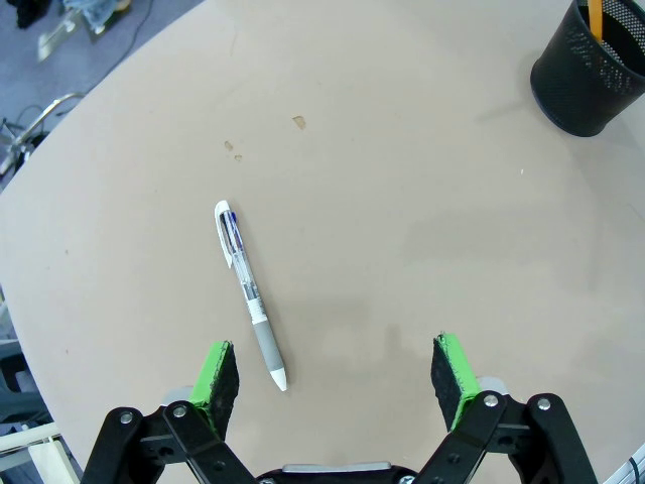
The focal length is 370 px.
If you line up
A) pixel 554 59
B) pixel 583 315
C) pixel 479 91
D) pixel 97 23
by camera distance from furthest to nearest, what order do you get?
pixel 97 23 > pixel 479 91 > pixel 583 315 > pixel 554 59

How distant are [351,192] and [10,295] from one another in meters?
0.38

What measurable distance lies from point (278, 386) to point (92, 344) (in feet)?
0.58

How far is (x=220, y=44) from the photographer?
28.2 centimetres

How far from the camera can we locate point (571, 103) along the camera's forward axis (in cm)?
20.4

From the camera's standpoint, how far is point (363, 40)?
26.4 centimetres

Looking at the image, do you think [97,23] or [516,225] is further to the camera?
[97,23]

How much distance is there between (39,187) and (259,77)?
25.8cm

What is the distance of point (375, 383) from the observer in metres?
0.23

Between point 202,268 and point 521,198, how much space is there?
0.24 m

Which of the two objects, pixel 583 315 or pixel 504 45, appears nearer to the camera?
pixel 583 315

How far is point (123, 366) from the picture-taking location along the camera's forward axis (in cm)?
26.2

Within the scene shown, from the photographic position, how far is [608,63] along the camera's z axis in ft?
0.47

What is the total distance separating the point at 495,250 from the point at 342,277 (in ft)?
0.35

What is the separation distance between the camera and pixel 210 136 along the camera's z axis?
272 millimetres

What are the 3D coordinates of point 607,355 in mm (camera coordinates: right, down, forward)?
(219, 83, 210)

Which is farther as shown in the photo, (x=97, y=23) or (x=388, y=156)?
(x=97, y=23)

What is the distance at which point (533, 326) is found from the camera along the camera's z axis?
22.3 centimetres

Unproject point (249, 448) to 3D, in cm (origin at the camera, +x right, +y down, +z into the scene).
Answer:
(-5.4, 15.0, 24.1)

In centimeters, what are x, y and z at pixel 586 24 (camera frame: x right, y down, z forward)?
(15.4, -12.9, 14.2)

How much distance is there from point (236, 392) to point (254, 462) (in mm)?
146

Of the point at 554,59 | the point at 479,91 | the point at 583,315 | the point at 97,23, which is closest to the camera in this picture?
the point at 554,59

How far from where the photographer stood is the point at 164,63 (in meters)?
0.29
